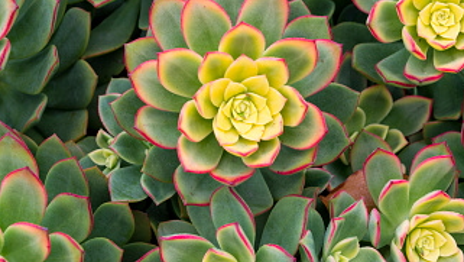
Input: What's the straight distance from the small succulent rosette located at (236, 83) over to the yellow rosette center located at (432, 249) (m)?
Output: 0.167 m
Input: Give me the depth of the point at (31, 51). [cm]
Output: 67.7 cm
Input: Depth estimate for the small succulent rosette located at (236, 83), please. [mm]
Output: 593 mm
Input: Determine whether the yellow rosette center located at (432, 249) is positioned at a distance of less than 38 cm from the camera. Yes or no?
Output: no
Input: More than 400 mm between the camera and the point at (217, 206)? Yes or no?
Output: yes
